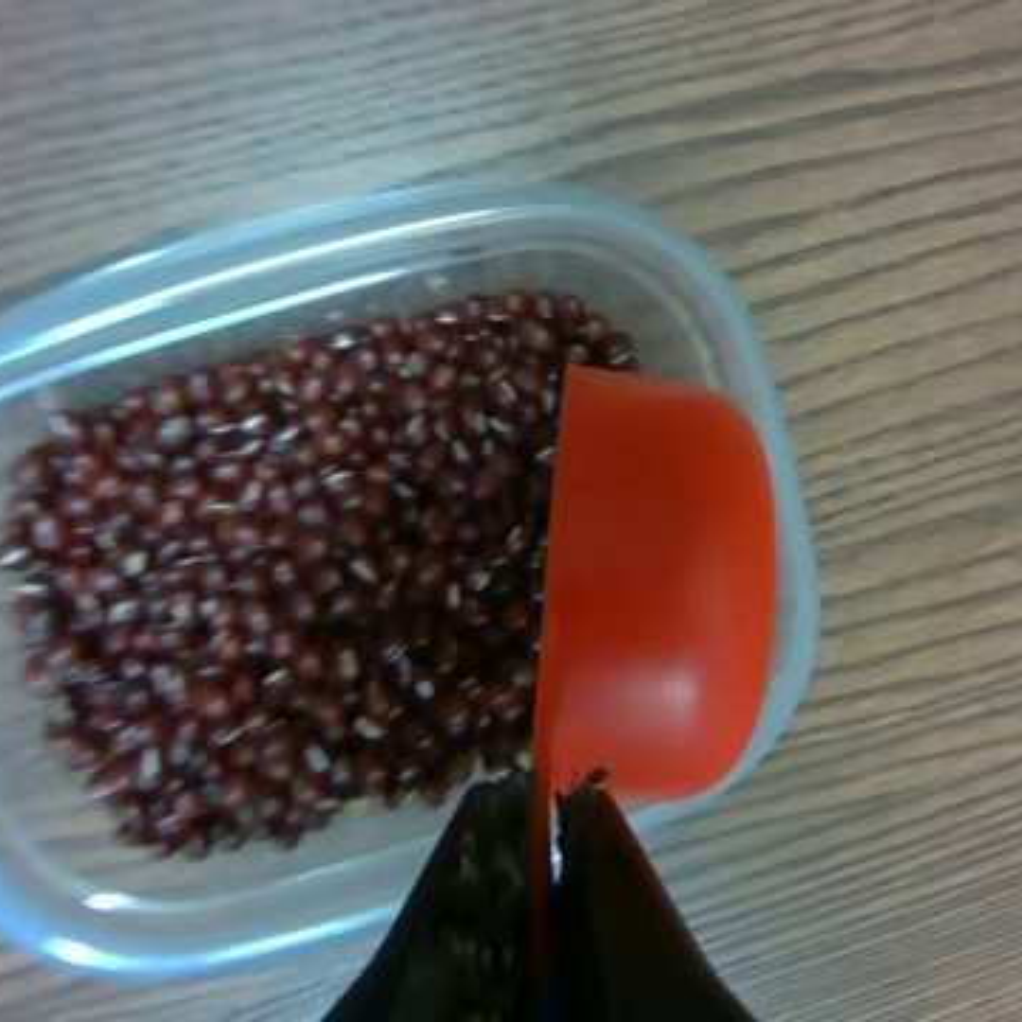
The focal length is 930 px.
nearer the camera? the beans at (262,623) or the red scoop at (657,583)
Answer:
red scoop
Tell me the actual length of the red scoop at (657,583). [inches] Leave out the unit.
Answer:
2
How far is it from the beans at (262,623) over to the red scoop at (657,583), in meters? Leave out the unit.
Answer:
0.10
